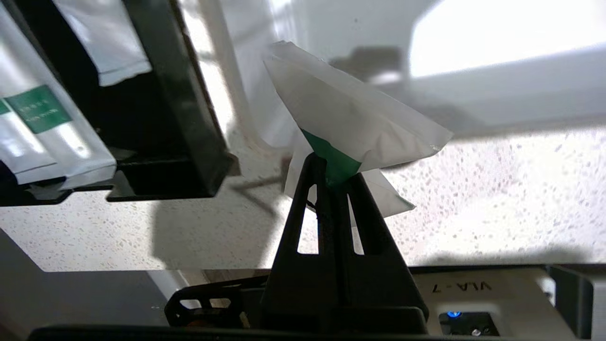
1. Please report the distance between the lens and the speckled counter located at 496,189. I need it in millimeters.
232 millimeters, roughly.
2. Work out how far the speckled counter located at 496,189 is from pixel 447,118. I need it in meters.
Close to 0.065 meters.
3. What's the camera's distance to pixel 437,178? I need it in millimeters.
It's about 235 millimeters away.
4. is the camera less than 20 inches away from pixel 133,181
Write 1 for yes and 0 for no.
1
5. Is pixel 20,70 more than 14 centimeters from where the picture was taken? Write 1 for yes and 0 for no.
1
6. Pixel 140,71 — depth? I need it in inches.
The camera is 8.0 inches from pixel 140,71.
